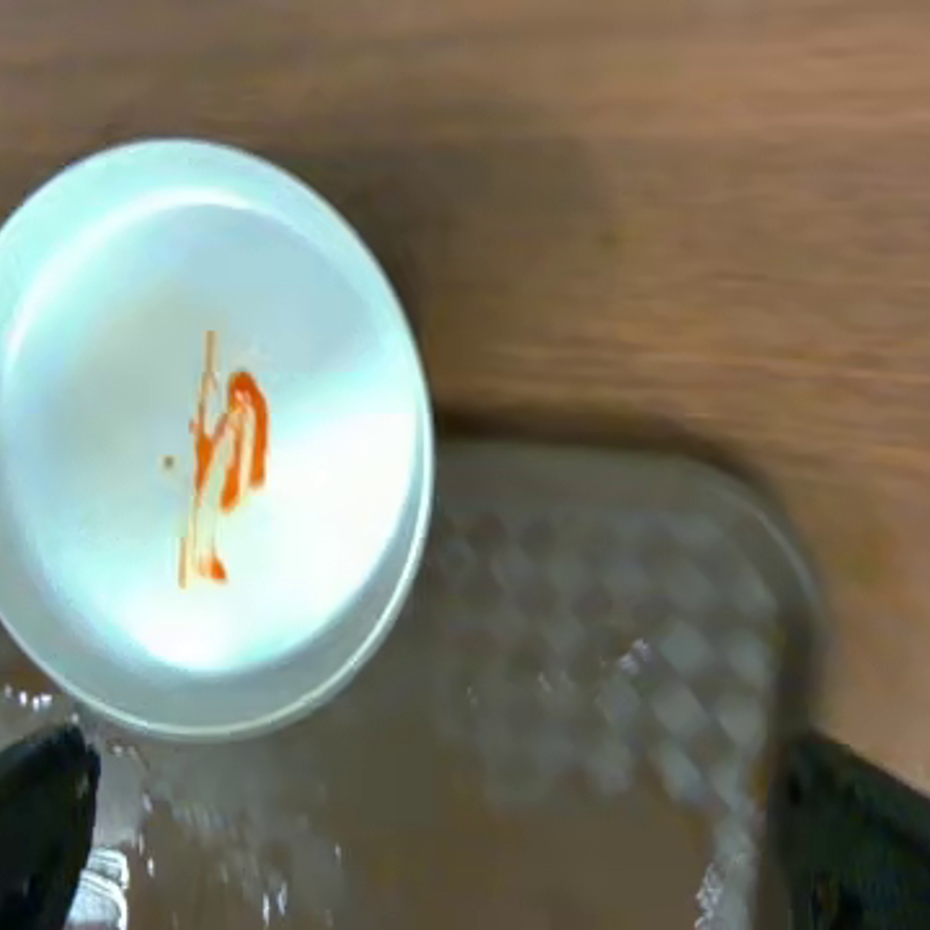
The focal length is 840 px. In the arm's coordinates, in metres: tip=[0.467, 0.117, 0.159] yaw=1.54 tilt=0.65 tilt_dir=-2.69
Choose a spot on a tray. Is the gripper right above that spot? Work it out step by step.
Tray: pixel (644, 672)
Spot straight below the gripper: (612, 655)
Error right in the image ≈ 0.009 m
Error up in the image ≈ -0.004 m
Image right, in the arm's axes = (cos(yaw), sin(yaw)) = (cos(1.54), sin(1.54)) = (0.031, 1.000)
Image up, in the arm's axes = (-sin(yaw), cos(yaw)) = (-1.000, 0.031)
Move = error right × image right + error up × image up = 0.009 × (0.031, 1.000) + (-0.004) × (-1.000, 0.031) = (0.004, 0.009) m
Goal = tip + move = (0.467, 0.117) + (0.004, 0.009) = (0.471, 0.126) m
Length of the move = √(0.004² + 0.009²) = 0.010 m
Lined up (within 0.02 m)? 0.010 < 0.02, so yes
